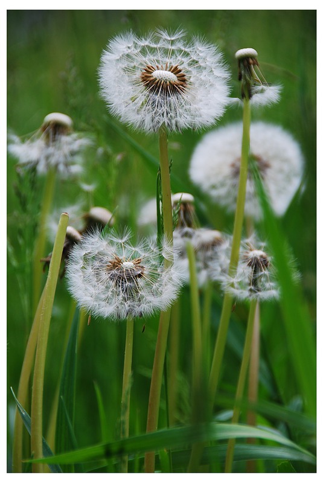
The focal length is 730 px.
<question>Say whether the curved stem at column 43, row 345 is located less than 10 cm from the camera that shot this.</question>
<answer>Nope</answer>
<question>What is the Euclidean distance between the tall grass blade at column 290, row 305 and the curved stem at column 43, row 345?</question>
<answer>I get 9.1 cm.</answer>
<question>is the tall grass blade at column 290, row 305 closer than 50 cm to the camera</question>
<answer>Yep</answer>
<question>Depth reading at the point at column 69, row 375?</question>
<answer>About 29.0 cm.</answer>
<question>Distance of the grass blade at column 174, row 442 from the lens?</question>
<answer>About 25.3 cm from the camera.</answer>
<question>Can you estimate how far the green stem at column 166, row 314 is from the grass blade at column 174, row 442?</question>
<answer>It's about 4.6 cm.</answer>
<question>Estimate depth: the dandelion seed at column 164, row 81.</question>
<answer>Looks like 27.5 cm.</answer>
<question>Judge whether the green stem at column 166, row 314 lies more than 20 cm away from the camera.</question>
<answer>Yep</answer>
